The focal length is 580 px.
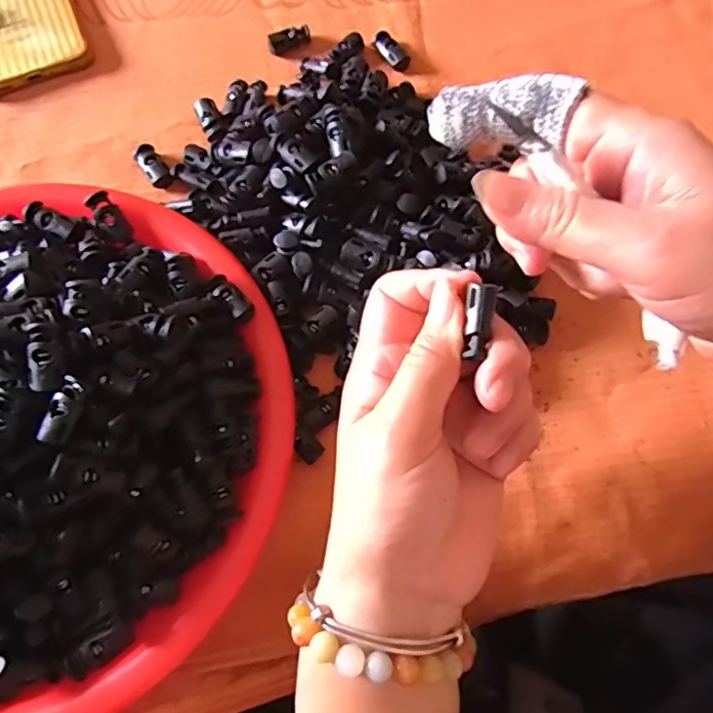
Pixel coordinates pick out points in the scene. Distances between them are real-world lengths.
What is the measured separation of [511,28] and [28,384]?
13.87 inches

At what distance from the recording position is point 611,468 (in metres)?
0.284

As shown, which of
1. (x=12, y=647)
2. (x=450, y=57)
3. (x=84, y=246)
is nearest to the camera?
(x=12, y=647)

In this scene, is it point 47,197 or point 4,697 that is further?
point 47,197

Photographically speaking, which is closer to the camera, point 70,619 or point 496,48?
point 70,619

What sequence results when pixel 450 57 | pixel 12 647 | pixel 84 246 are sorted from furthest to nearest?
pixel 450 57 > pixel 84 246 > pixel 12 647

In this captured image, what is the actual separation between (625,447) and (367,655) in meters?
0.167

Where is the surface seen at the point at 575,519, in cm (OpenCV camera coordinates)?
(10.6, 7.9, 28.1)

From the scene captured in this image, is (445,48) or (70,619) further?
(445,48)

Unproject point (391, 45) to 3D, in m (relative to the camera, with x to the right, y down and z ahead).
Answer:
(0.022, -0.196, 0.364)

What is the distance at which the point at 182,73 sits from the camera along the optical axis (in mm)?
369

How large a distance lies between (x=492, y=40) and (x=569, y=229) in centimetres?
25.1

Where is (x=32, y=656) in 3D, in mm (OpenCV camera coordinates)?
(-130, 120, 232)

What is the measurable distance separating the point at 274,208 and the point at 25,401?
0.504 ft

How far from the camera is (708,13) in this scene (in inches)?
14.91

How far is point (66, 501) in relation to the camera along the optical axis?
22.8 centimetres

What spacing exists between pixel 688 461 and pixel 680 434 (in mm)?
13

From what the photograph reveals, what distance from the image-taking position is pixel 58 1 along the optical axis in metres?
0.379

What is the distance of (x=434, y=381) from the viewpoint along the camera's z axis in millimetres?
198

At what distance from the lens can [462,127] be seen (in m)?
0.213

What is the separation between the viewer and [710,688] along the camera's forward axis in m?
0.301

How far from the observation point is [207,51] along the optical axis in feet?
1.229

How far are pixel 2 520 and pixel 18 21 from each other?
0.328 meters
